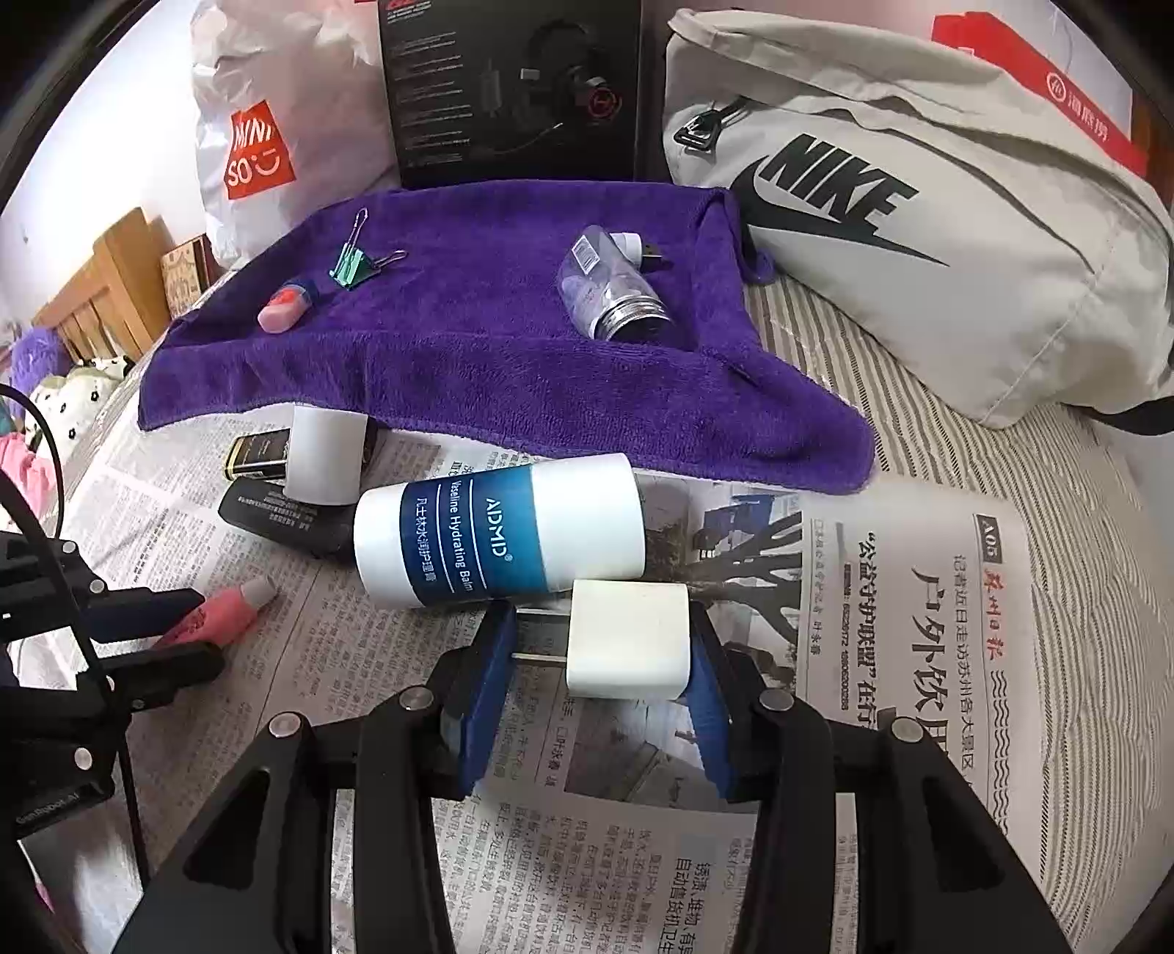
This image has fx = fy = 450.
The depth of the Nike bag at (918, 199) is 14 centimeters.
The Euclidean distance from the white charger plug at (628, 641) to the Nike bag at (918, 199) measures 24 centimeters.
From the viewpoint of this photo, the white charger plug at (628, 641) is 10 centimeters away.
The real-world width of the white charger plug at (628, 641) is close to 3 centimeters.
